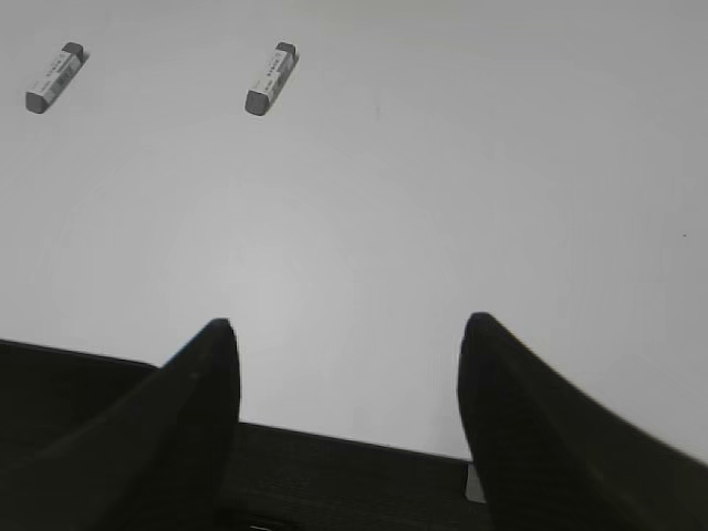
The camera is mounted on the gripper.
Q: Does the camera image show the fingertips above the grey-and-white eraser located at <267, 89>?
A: No.
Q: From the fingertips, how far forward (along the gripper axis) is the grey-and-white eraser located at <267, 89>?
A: 12.6 inches.
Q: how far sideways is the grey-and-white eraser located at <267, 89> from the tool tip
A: Left: 2.2 inches.
